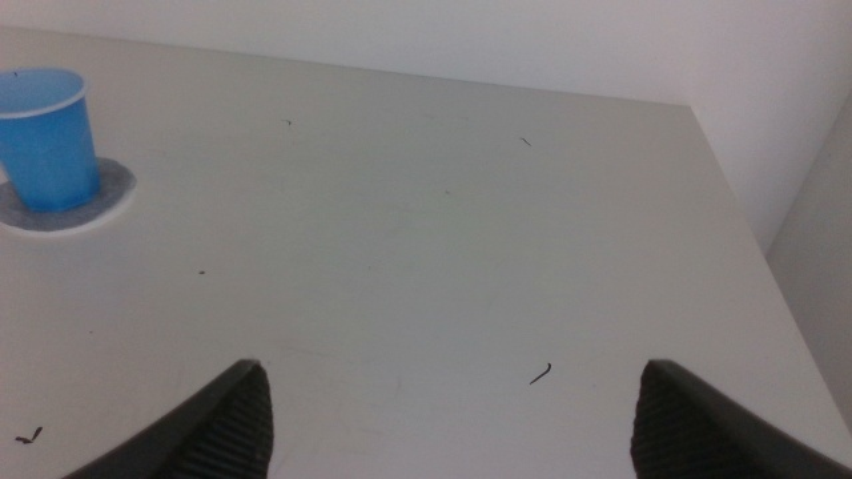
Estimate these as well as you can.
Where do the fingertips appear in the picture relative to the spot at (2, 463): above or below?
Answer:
Above
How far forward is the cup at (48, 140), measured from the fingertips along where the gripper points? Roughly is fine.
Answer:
Approximately 0.27 m
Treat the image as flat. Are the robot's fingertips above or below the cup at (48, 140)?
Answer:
Below
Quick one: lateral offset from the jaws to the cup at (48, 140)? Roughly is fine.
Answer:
Left 0.24 m
